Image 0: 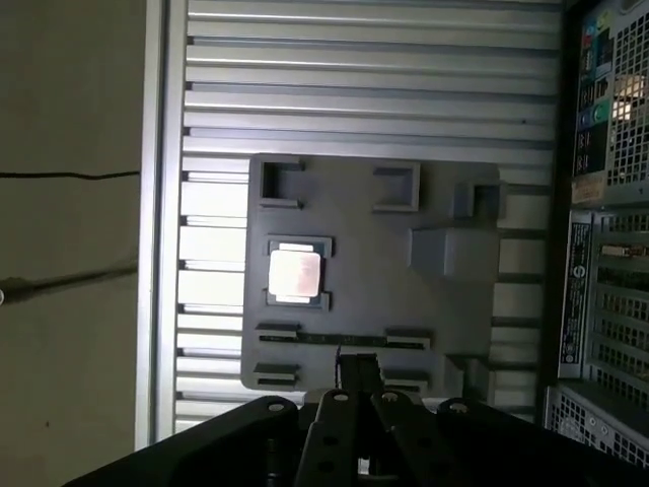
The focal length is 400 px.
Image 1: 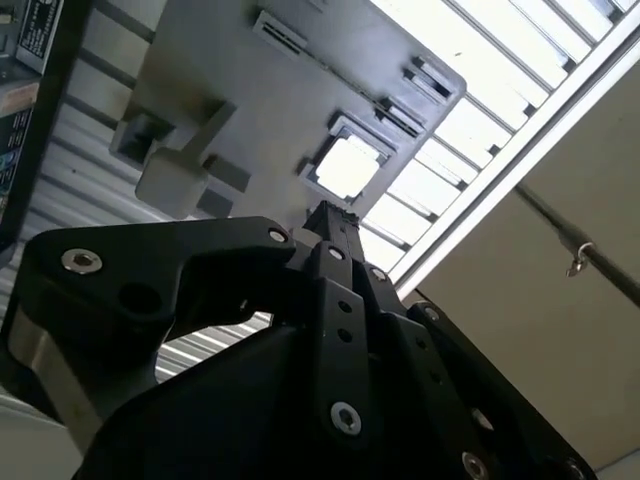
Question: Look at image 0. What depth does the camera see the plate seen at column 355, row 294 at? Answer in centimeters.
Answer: 35.1 cm

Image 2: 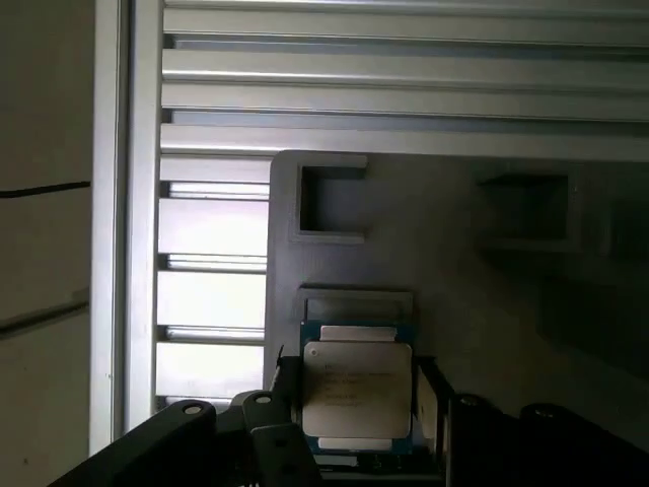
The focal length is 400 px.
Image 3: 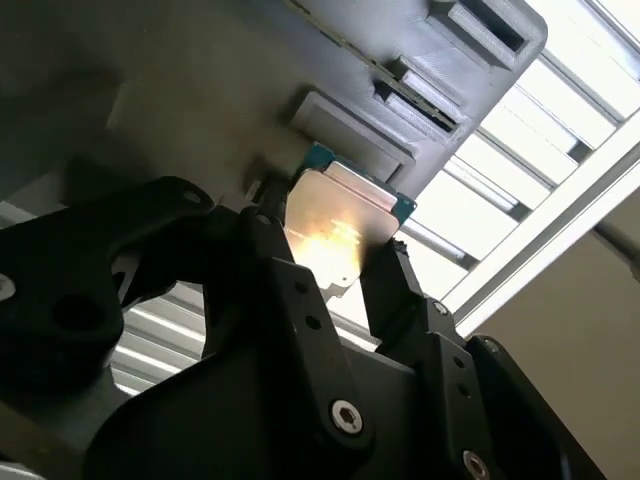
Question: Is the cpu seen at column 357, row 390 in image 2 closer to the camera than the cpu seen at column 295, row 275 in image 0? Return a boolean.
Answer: True

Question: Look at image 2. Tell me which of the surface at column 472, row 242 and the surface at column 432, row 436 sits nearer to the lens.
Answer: The surface at column 432, row 436

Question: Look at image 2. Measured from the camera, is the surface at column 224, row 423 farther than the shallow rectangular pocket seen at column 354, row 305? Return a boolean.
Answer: False

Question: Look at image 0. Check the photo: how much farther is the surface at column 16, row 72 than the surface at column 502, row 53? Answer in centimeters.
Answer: 80.1 cm

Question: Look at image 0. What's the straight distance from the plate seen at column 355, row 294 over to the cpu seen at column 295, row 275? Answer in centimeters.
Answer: 5.6 cm

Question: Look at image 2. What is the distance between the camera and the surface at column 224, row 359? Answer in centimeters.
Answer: 22.0 cm

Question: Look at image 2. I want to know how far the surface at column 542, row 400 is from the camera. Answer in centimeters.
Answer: 21.4 cm

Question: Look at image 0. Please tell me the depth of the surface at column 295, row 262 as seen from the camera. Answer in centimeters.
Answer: 33.6 cm

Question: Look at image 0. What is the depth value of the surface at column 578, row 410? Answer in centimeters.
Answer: 30.9 cm

